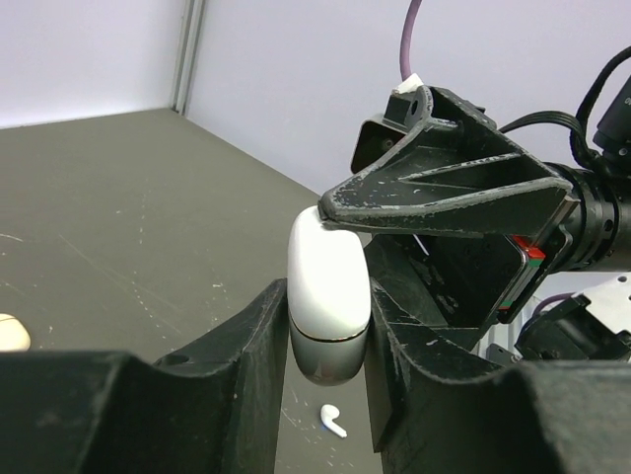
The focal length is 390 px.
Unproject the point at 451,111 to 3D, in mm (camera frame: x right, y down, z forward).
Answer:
(61, -59, 178)

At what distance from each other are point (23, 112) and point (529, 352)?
74.7cm

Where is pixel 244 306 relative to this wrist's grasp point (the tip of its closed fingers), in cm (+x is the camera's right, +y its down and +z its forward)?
(-8.6, 5.8, 28.1)

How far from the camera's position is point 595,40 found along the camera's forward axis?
523mm

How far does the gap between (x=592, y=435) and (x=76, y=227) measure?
1.646ft

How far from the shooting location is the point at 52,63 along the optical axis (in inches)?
22.75

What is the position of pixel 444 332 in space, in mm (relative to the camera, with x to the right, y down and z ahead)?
(51, 39, 159)

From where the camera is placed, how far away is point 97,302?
365mm

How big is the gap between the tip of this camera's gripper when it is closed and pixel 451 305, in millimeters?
63

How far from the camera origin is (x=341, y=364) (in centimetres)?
10.7

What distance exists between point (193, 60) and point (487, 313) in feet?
2.69

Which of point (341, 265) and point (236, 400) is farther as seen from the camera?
point (341, 265)

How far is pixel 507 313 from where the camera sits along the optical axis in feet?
0.55

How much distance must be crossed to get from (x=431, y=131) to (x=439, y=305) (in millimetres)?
76

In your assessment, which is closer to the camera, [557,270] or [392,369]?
[392,369]

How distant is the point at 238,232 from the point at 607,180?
1.416ft

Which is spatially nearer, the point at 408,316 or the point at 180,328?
the point at 408,316

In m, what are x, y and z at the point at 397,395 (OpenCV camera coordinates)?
(0.015, 0.031, 0.076)

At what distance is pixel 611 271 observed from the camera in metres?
0.21

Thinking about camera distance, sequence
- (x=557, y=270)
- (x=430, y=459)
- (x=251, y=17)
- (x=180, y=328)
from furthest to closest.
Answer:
(x=251, y=17) → (x=180, y=328) → (x=557, y=270) → (x=430, y=459)

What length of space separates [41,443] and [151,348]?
13.98 inches

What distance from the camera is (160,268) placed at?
43.0 cm

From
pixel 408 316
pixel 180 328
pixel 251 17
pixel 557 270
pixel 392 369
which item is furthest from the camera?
pixel 251 17

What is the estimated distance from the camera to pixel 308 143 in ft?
2.48

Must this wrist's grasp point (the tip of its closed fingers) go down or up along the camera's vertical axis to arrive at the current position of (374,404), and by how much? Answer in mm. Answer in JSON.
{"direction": "down", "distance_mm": 31}

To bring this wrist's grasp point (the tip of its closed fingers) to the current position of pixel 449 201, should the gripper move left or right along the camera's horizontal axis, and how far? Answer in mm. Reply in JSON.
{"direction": "right", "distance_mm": 39}

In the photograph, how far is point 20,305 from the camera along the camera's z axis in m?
0.34
